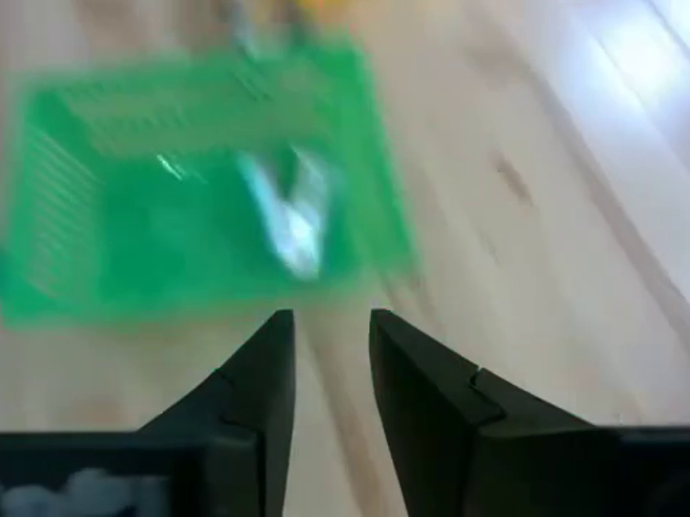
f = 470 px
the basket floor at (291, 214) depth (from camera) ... 0.227 m.
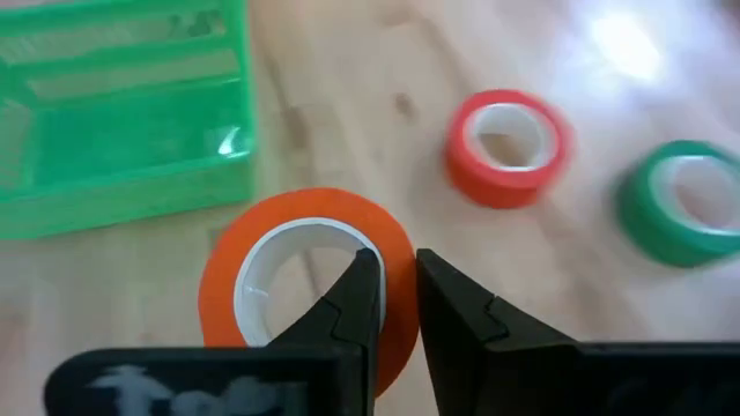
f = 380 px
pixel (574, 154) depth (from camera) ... 0.216 m.
